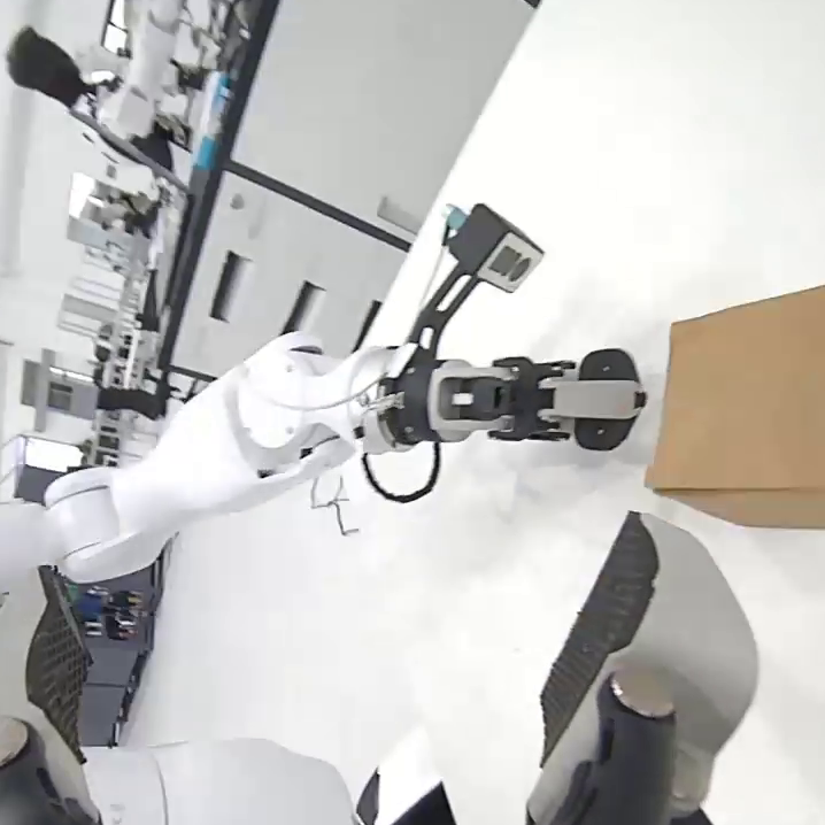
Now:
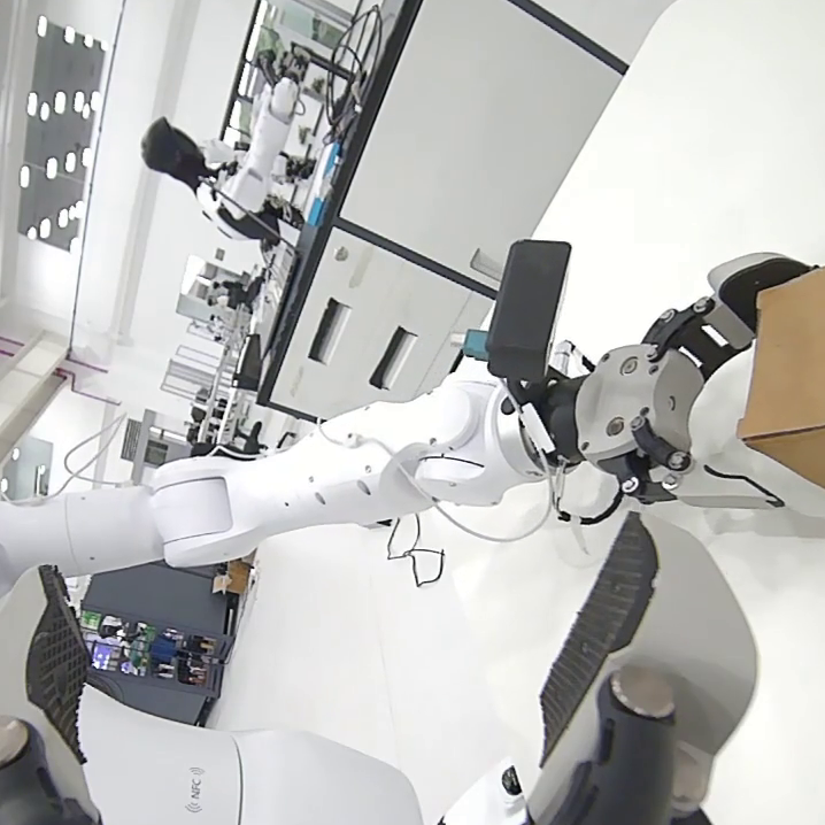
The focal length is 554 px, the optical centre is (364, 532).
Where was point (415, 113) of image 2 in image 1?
[311, 39]
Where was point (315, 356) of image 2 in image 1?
[217, 315]
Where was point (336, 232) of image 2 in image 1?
[228, 177]
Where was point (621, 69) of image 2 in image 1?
[532, 1]
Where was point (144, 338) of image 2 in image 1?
[33, 269]
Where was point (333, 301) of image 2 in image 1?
[232, 254]
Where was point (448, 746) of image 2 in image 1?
[383, 691]
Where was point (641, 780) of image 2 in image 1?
on the gripper
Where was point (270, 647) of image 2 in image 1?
[201, 597]
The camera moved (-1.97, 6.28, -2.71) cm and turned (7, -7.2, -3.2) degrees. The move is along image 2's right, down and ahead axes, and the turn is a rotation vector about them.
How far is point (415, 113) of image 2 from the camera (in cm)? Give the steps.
In image 1: (311, 39)
Lens distortion: too large to triangulate
Depth by eye ≈ 77.8 cm
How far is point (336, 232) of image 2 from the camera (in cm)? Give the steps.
In image 1: (228, 177)
Lens distortion: too large to triangulate
Depth by eye ≈ 88.4 cm
